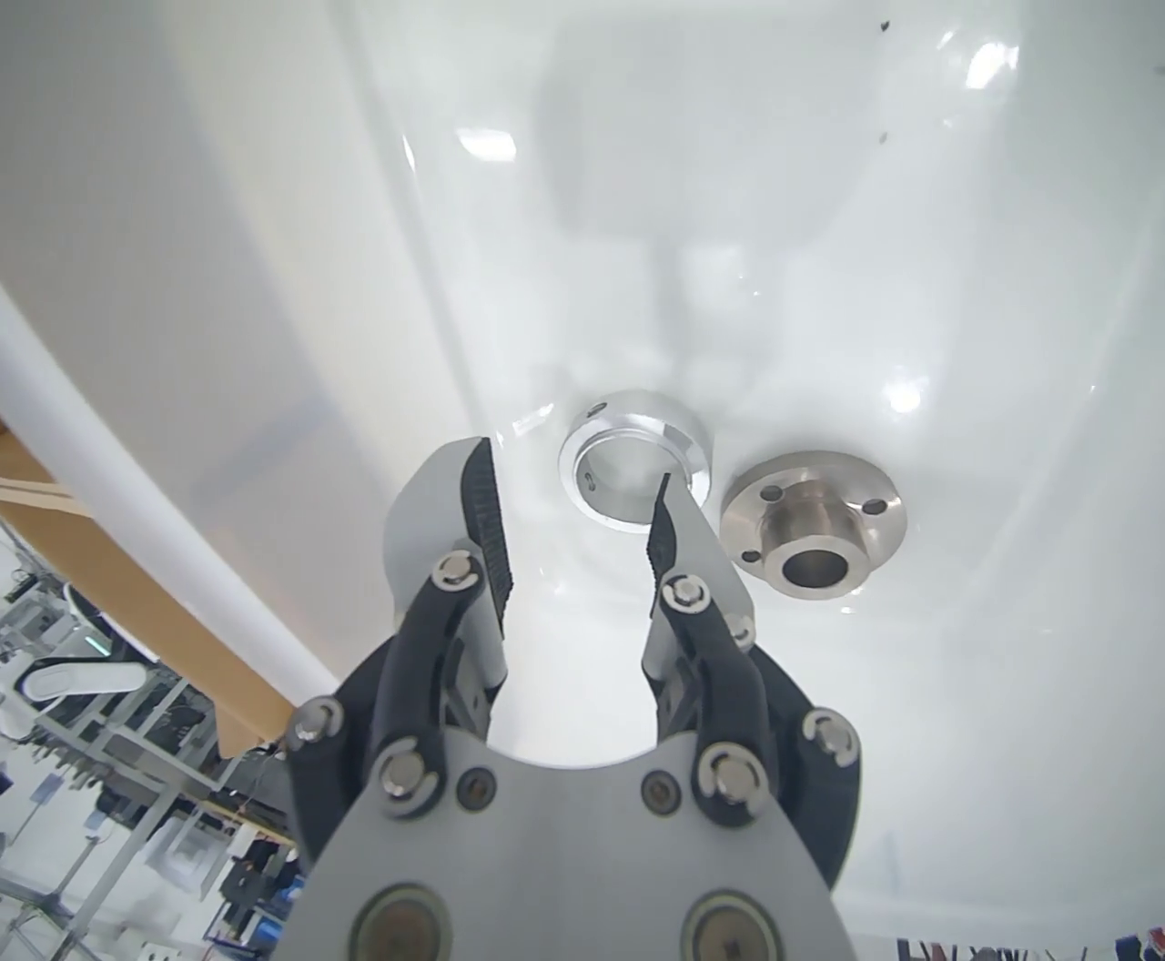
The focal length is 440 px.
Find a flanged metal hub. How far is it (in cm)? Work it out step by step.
Position in the image: (811, 526)
Opposite edges: (756, 465), (868, 576)
Apparent size = √((868 - 756)² + (576 - 465)²) = 158 px
Physical size ≈ 4.6 cm
Distance from the camera = focal length · physical size / apparent size = 440 · 4.6 / 158 = 12.8 cm
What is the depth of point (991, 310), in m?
0.097
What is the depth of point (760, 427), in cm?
13.3
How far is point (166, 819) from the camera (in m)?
3.065
